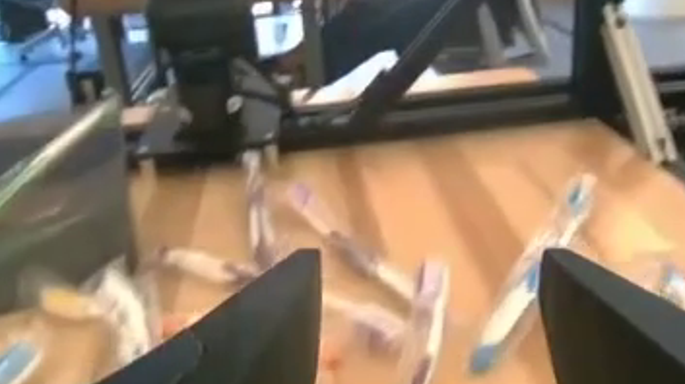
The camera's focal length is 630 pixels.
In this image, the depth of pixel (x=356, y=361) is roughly 32.1 centimeters.
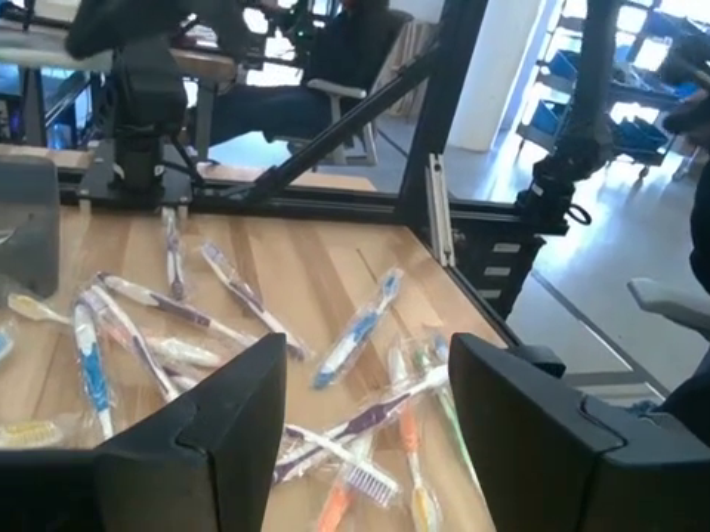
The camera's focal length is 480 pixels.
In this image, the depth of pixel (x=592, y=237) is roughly 347.5 centimeters.
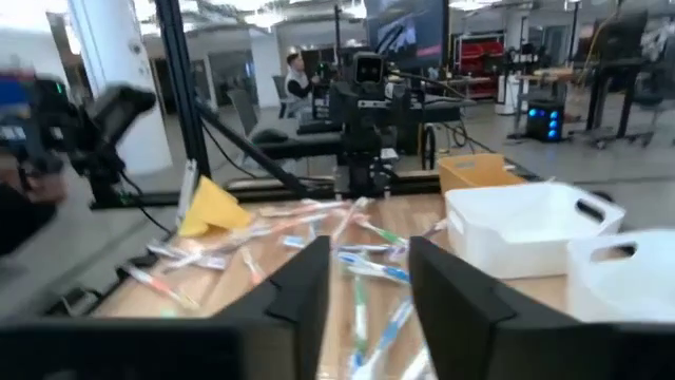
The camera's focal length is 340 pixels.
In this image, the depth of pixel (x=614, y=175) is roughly 326.7 centimeters.
